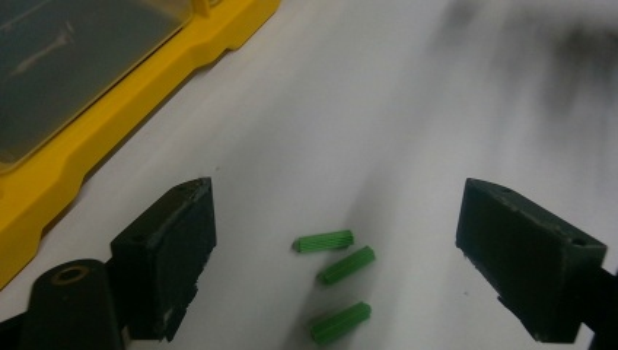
Could you figure out which of the spot at (279,304) and the spot at (233,50) is farther away? Tell me briefly.
=> The spot at (233,50), I'd say.
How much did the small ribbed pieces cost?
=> Can't tell from the photo.
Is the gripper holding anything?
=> No, it's empty.
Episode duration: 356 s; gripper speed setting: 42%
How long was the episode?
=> The episode lasted 356 s.
As seen in the photo, which lies farther from the camera: the spot at (401,113) or the box @ (110,123)? Tell me briefly.
=> The spot at (401,113) is the farther one.
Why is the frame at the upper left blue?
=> The frame at the upper left is yellow, not blue.
What's the z-distance of the spot at (518,293) from the camera? Tell me briefly.
=> Approximately 3 inches.
The box @ (110,123) from the spot at (401,113), distance? Tell me briefly.
=> Straight line: 6 inches.
